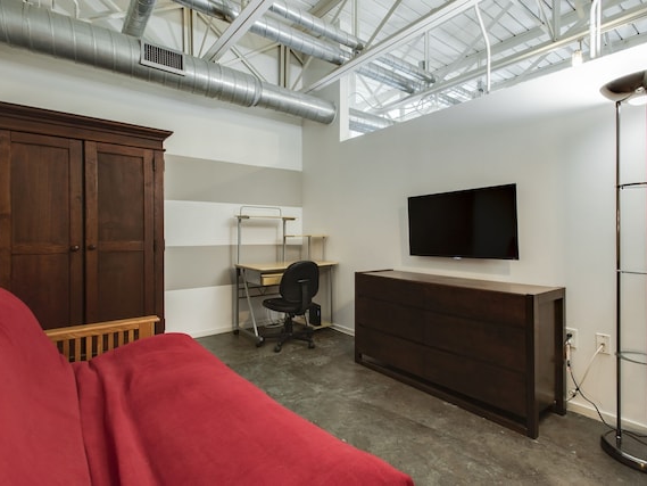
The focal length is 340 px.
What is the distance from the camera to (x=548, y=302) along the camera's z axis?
2.32m

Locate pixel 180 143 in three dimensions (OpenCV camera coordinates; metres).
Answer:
(-1.69, -1.16, 3.99)

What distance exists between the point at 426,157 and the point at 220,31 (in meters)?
2.99

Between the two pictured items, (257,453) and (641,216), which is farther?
(641,216)

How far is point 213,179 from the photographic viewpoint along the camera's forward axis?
4230 millimetres

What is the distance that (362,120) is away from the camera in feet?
17.4

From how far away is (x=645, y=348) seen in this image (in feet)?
6.88

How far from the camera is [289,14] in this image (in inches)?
126

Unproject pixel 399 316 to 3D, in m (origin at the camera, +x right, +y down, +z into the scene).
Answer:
(0.64, 0.63, 2.90)

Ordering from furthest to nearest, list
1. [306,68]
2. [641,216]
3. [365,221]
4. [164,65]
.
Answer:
[306,68], [365,221], [164,65], [641,216]

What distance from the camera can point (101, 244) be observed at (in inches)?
113

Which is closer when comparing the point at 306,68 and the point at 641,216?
the point at 641,216

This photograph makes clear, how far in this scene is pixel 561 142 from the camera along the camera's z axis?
2.44 m

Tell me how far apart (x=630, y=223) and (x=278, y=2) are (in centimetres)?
325

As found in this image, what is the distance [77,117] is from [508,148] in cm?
346

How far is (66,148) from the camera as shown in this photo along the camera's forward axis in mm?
2717

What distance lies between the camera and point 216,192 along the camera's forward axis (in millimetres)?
4269

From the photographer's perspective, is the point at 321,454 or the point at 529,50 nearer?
the point at 321,454

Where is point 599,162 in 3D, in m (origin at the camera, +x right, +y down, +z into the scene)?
(1.82, -0.53, 2.26)

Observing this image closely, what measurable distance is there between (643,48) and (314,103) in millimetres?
3024

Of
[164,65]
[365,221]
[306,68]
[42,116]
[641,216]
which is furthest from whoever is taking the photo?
[306,68]

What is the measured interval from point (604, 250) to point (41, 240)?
160 inches

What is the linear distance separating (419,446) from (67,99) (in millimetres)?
4230
